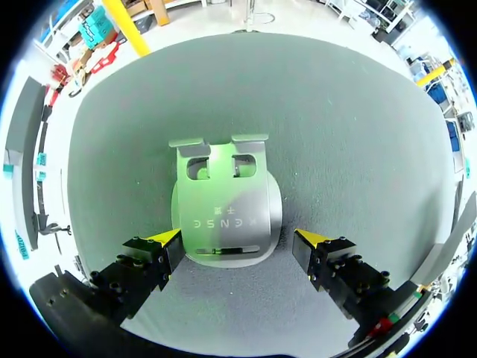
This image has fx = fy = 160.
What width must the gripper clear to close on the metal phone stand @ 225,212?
About 8.3 cm

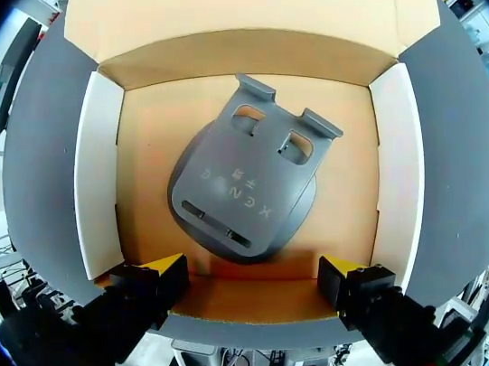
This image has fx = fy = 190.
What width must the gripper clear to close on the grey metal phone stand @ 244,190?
About 7.9 cm

